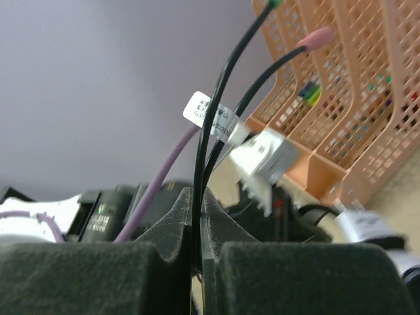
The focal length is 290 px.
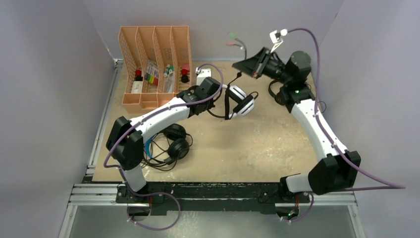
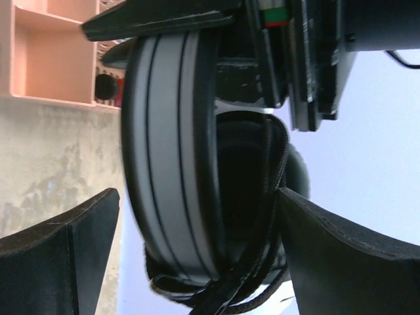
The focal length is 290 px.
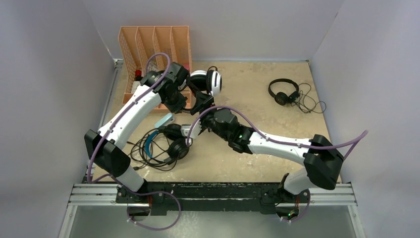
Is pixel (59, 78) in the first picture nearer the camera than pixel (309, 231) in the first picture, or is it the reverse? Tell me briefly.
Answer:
pixel (309, 231) in the first picture
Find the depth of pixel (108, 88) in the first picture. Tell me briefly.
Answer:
That's 0.726 metres.
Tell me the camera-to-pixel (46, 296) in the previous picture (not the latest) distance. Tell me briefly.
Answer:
Around 0.076 metres.
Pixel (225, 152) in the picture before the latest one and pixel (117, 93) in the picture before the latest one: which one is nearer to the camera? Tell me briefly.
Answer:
That's pixel (225, 152) in the picture before the latest one.
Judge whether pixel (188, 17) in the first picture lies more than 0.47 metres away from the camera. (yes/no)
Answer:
Yes
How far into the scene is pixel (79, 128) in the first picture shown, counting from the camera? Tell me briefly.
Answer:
I'd estimate 0.738 metres.
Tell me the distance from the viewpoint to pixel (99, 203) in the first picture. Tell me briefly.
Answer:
Approximately 0.296 metres.
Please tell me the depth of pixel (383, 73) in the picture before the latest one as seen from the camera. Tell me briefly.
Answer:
0.498 metres from the camera.
